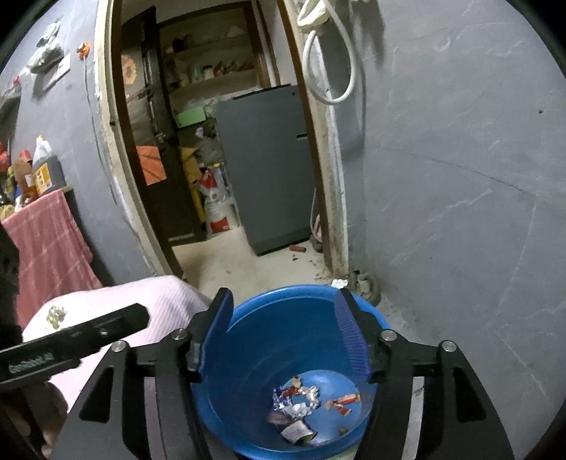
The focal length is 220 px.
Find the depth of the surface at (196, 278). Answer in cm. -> 118 cm
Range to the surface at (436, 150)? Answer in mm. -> 369 mm
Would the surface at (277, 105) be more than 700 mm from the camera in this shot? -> Yes
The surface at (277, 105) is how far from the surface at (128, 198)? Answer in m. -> 0.77 m
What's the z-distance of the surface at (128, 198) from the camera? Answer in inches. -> 24 in
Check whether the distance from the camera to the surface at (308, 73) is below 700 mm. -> Yes
